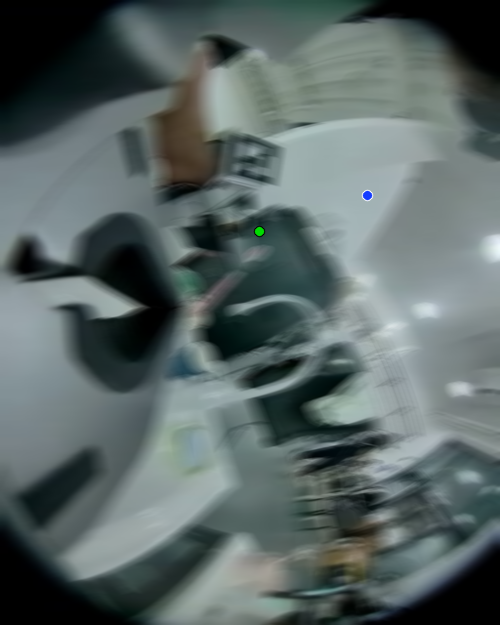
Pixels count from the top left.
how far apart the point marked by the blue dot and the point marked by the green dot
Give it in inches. 85 in
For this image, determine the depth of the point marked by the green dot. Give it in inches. 26 in
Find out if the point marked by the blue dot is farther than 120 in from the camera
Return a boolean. false
